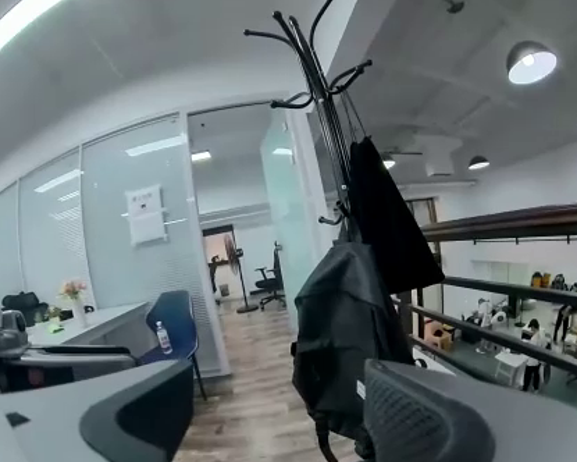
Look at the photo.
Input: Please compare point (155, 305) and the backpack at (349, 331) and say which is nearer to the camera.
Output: backpack at (349, 331)
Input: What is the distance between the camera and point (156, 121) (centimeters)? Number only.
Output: 162.2
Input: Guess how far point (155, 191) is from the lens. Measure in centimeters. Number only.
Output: 155.4
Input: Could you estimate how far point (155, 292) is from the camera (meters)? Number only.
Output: 1.468
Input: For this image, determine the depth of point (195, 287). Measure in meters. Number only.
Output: 1.532
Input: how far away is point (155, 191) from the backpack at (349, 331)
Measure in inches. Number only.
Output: 70.3
